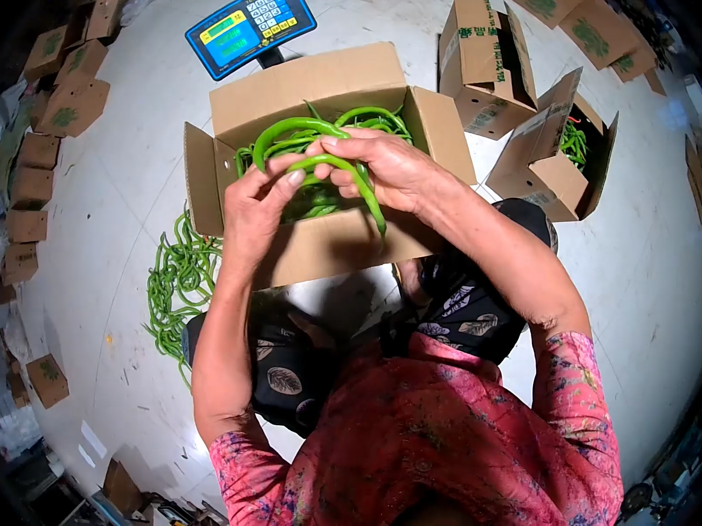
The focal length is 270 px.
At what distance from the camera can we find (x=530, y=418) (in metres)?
0.189

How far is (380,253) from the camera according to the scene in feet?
1.368

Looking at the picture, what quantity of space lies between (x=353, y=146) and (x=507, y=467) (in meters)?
0.327

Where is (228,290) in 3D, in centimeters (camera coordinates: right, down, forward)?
(-12.8, 2.8, 26.2)

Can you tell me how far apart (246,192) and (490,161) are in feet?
2.358

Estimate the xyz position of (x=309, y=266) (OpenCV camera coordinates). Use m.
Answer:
(-0.066, 0.006, 0.428)

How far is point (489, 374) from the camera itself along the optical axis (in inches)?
14.98

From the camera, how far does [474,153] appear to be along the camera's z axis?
0.710 metres

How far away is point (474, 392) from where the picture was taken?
289 mm

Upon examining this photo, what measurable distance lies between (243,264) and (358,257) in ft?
0.648

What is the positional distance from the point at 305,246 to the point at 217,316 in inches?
7.32

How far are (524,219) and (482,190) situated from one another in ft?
1.581

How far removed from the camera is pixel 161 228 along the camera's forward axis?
0.734 m

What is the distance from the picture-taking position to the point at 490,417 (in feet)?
0.790

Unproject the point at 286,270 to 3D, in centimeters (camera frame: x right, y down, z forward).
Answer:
(-10.4, 1.2, 43.1)

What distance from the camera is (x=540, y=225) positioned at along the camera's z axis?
274mm

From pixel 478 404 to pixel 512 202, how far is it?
26.0cm

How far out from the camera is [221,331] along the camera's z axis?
26.5 centimetres
